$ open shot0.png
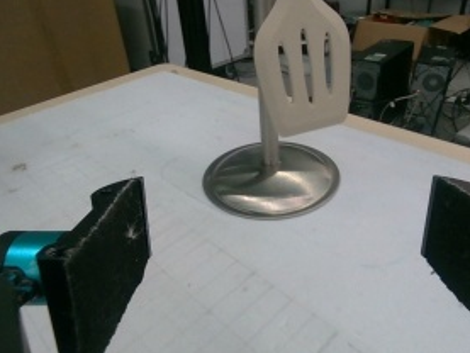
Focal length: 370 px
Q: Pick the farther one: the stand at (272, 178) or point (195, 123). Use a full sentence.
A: In this photo, of the stand at (272, 178) and point (195, 123), the more distant one is point (195, 123).
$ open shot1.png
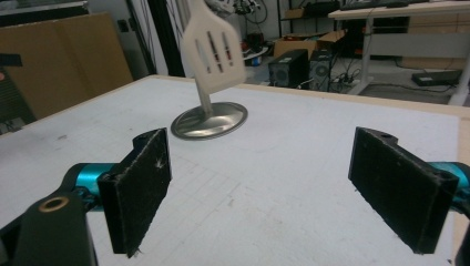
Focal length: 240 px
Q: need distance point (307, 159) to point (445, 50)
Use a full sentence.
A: The segment joining point (307, 159) and point (445, 50) has a length of 172 cm.
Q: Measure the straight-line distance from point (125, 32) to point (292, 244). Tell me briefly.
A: The distance separating point (125, 32) and point (292, 244) is roughly 244 cm.
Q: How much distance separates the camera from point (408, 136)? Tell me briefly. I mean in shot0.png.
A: The distance between the lens and point (408, 136) is 46 cm.
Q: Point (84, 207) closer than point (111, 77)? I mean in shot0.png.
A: Yes
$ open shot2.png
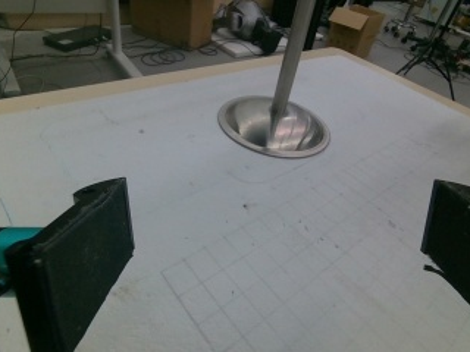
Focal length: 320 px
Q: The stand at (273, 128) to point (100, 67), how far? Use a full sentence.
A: Going straight from the stand at (273, 128) to point (100, 67) covers 176 cm.
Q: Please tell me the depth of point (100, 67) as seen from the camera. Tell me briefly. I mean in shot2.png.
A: Point (100, 67) sits 186 cm from the camera.
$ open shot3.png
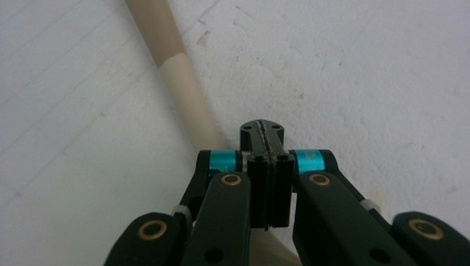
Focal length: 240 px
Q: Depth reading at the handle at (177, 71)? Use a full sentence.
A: The distance between the lens and the handle at (177, 71) is 12 cm.
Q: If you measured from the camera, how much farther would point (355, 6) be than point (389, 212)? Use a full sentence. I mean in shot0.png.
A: The distance from the camera to point (355, 6) exceeds that to point (389, 212) by 284 cm.
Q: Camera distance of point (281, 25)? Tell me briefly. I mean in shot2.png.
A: Point (281, 25) lies at roughly 280 cm from the camera.
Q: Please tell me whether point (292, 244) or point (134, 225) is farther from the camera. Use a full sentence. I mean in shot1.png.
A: Between point (292, 244) and point (134, 225), the more distant from the lens is point (292, 244).
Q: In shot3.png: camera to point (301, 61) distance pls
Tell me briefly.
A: The z-distance from the camera to point (301, 61) is 13 cm.
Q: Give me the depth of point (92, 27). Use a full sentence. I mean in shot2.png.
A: By my estimate, point (92, 27) is 214 cm from the camera.
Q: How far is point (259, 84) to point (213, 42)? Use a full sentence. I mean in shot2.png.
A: A straight line from point (259, 84) to point (213, 42) would be 206 cm long.
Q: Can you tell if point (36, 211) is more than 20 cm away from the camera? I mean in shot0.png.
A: Yes
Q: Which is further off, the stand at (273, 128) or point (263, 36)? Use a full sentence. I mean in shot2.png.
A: Between point (263, 36) and the stand at (273, 128), the one that lies farther from the camera is point (263, 36).
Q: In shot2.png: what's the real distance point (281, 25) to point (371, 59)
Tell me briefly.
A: The estimated distance from point (371, 59) to point (281, 25) is 85 cm.
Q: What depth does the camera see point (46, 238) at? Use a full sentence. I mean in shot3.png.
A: By my estimate, point (46, 238) is 10 cm from the camera.
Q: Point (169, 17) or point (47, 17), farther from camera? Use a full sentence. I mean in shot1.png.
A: Ranking point (169, 17) and point (47, 17) by depth, the farther comes out as point (47, 17).
